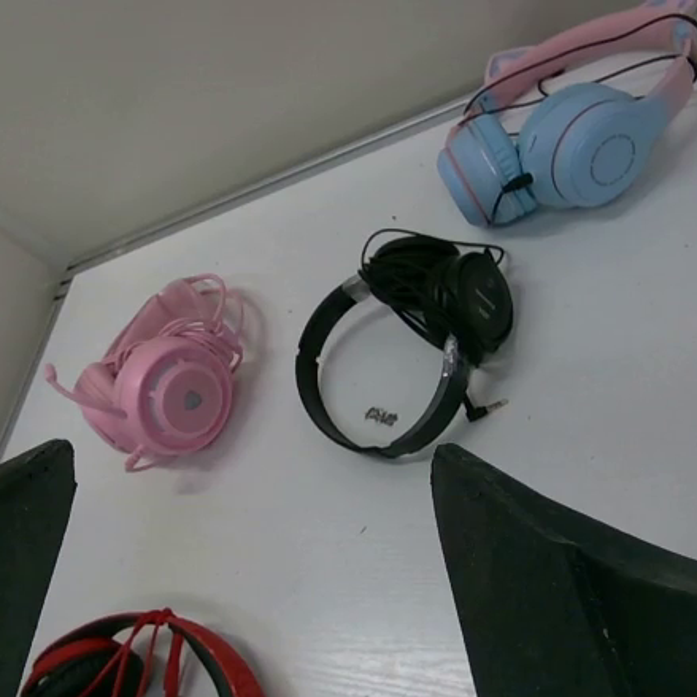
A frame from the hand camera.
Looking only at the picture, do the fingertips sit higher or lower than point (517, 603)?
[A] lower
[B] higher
[B] higher
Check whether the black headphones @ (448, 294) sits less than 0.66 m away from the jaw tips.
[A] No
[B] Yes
[B] Yes
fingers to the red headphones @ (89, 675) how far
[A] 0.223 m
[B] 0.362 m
[B] 0.362 m
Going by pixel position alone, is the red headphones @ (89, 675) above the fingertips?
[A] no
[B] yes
[A] no
